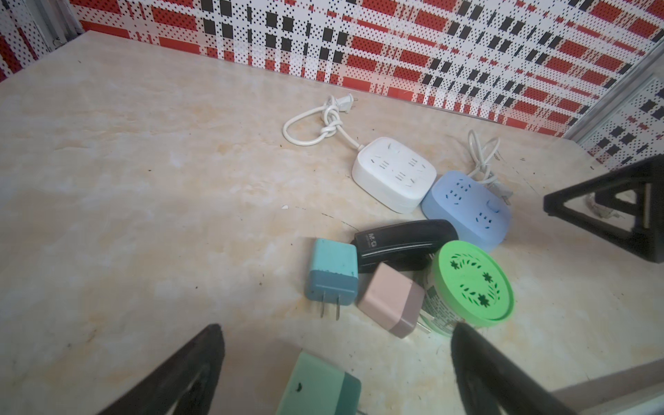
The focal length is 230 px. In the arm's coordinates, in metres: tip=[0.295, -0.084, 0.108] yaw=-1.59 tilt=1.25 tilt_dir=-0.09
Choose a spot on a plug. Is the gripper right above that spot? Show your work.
Plug: pixel (330, 286)
Where the gripper would land: (307, 379)
Gap right in the picture: about 0.014 m
Gap up in the picture: about 0.058 m
Picture right, in the arm's axes = (cos(yaw), sin(yaw)) = (cos(-1.59), sin(-1.59)) = (-0.019, -1.000)
Picture up, in the arm's axes = (-sin(yaw), cos(yaw)) = (1.000, -0.019)
Move = gap right * picture right + gap up * picture up = 0.014 * (-0.019, -1.000) + 0.058 * (1.000, -0.019) = (0.058, -0.015) m
Target = tip + move = (0.295, -0.084) + (0.058, -0.015) = (0.353, -0.099) m
Length of the move = sqrt(0.058^2 + (-0.015)^2) = 0.060 m
Lined up (within 0.02 m)? 0.060 >= 0.02, so no
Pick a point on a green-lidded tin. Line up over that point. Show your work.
Green-lidded tin: pixel (467, 286)
Where the gripper would land: (307, 379)
Gap right in the picture: about 0.123 m
Gap up in the picture: about 0.059 m
Picture right, in the arm's axes = (cos(yaw), sin(yaw)) = (cos(-1.59), sin(-1.59)) = (-0.019, -1.000)
Picture up, in the arm's axes = (-sin(yaw), cos(yaw)) = (1.000, -0.019)
Move = gap right * picture right + gap up * picture up = 0.123 * (-0.019, -1.000) + 0.059 * (1.000, -0.019) = (0.057, -0.124) m
Target = tip + move = (0.295, -0.084) + (0.057, -0.124) = (0.352, -0.208) m
Length of the move = sqrt(0.057^2 + (-0.124)^2) = 0.136 m
Lined up before the move (within 0.02 m)? 0.136 >= 0.02, so no
